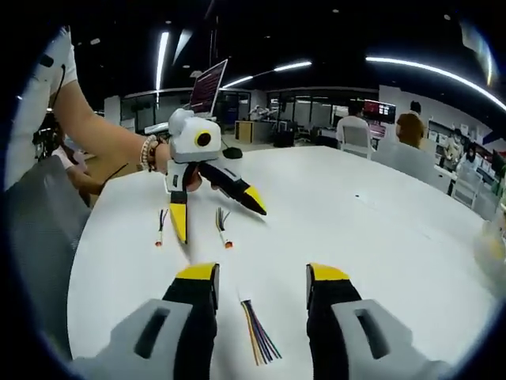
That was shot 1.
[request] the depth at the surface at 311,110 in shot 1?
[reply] Close to 489.4 cm.
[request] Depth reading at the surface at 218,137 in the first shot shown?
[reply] I'd say 24.5 cm.
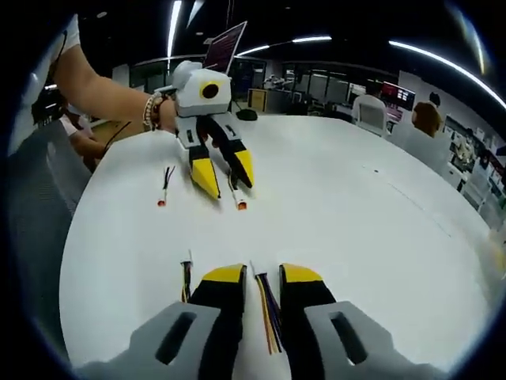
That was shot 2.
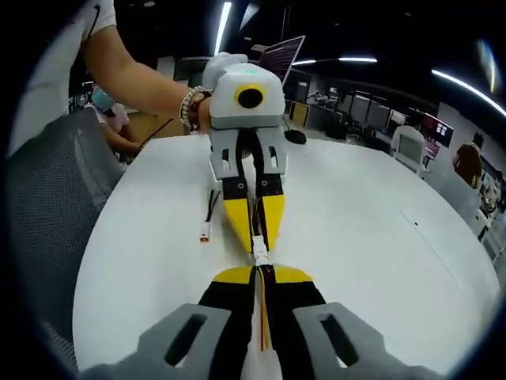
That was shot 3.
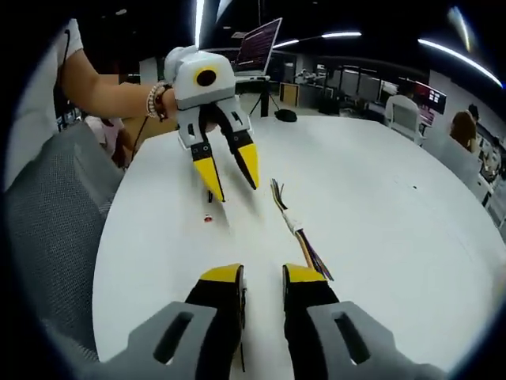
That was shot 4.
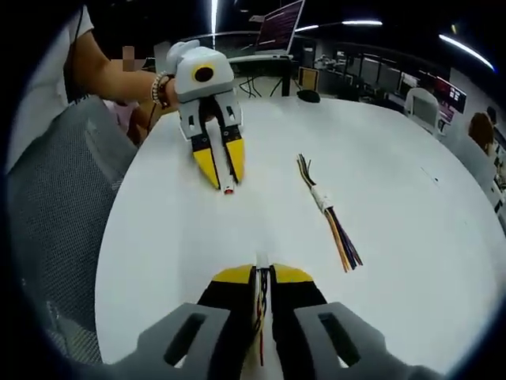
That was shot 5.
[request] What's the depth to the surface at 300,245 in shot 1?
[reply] 21.8 cm, roughly.
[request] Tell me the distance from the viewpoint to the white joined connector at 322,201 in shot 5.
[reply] 16.2 cm or so.
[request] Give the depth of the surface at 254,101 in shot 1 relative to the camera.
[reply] The camera is 533.8 cm from the surface at 254,101 in shot 1.
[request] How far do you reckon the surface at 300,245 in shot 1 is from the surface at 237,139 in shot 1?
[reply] ~517.3 cm
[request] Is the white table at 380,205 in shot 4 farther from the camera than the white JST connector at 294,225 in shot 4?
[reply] yes
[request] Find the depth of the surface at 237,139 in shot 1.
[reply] It's roughly 503.8 cm from the lens.
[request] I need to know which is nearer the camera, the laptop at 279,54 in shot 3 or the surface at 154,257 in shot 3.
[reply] The nearer one is the surface at 154,257 in shot 3.
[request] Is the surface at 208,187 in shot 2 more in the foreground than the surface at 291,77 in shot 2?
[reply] yes
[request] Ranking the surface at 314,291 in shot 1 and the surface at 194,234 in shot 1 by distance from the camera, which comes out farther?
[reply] My answer is the surface at 194,234 in shot 1.
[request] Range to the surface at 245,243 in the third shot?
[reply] Somewhere near 13.7 cm.
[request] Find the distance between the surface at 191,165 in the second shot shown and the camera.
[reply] About 18.7 cm.
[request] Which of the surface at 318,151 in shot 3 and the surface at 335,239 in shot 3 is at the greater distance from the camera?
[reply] I think the surface at 318,151 in shot 3.
